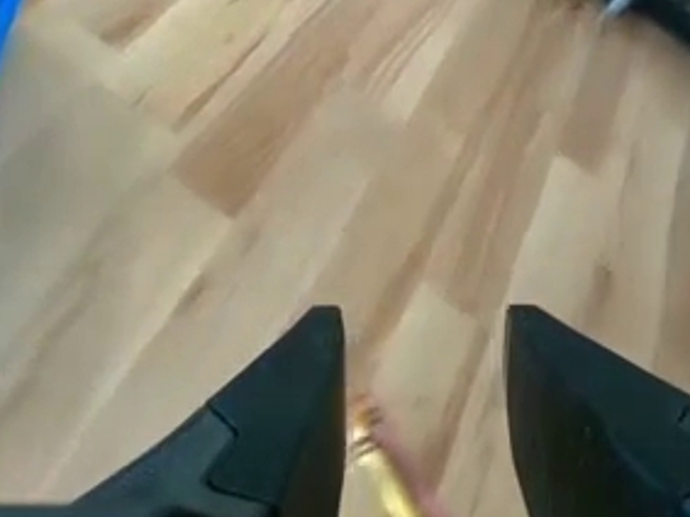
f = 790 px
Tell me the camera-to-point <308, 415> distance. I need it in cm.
7.4 cm
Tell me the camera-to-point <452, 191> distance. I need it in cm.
42.2 cm
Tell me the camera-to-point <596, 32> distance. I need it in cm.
56.4 cm
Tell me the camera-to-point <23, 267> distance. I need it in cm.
30.6 cm
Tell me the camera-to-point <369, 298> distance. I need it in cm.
36.7 cm
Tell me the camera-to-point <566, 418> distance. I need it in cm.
8.2 cm
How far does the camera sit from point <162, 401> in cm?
30.4 cm
